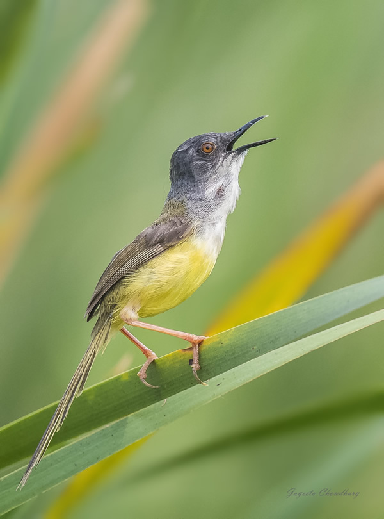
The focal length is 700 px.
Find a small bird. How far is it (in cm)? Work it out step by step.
Position in the image: (164, 259)
Endpoints: (20, 487), (264, 115)
Size in the image = sqrt((264 - 20)^2 + (487 - 115)^2) = 445 px
Real size ≈ 12.5 cm
Distance from the camera = focal length * real size / size in the image = 700 * 12.5 / 445 = 19.7 cm
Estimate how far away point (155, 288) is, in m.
0.191
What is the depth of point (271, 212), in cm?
23.7
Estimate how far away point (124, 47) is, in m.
0.249
